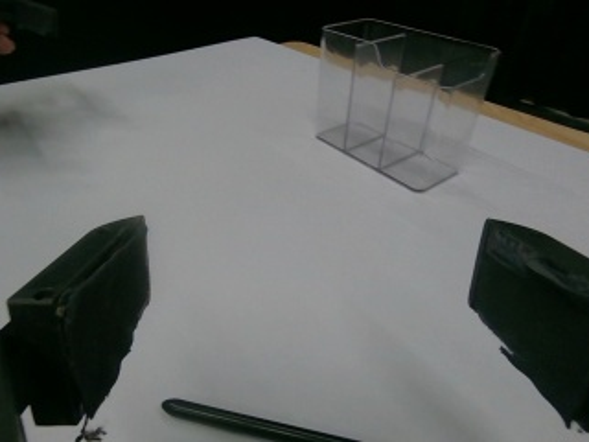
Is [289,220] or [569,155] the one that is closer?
[289,220]

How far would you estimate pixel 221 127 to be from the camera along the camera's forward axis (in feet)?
1.331

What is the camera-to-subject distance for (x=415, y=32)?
33.6 cm

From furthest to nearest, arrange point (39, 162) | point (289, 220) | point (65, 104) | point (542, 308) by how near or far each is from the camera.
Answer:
point (65, 104) → point (39, 162) → point (289, 220) → point (542, 308)

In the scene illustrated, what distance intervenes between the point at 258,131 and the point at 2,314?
26.9cm

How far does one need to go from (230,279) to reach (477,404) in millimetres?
143

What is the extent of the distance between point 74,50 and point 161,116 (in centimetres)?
80.0

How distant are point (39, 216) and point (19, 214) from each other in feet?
0.056

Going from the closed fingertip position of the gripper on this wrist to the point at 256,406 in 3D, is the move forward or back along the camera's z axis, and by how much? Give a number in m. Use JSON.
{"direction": "forward", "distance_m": 0.070}

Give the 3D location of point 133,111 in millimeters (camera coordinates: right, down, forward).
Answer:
(-180, -122, 435)

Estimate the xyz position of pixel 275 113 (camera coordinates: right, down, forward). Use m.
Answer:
(-0.022, -0.119, 0.440)

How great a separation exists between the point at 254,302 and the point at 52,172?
0.753 ft

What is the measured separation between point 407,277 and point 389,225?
5.1 centimetres

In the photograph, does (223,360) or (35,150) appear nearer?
(223,360)

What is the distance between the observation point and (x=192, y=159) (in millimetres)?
355

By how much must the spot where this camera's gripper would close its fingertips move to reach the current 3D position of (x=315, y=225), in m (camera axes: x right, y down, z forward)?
(0.013, -0.003, 0.175)

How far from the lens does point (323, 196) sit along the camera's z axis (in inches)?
12.47

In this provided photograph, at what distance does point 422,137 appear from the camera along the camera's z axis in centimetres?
29.9

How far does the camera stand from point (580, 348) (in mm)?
64

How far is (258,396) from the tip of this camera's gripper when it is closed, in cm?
10.7

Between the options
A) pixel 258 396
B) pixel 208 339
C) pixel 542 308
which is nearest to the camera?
pixel 542 308

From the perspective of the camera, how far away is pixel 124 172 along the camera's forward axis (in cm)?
33.5

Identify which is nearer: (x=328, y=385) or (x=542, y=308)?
(x=542, y=308)

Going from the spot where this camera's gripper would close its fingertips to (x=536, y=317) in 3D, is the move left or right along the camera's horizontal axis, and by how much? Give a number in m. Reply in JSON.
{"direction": "right", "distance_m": 0.040}

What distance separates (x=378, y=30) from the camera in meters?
0.357

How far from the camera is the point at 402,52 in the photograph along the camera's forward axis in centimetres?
34.6

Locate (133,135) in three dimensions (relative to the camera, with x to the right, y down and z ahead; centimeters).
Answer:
(-16.0, -8.5, 38.8)
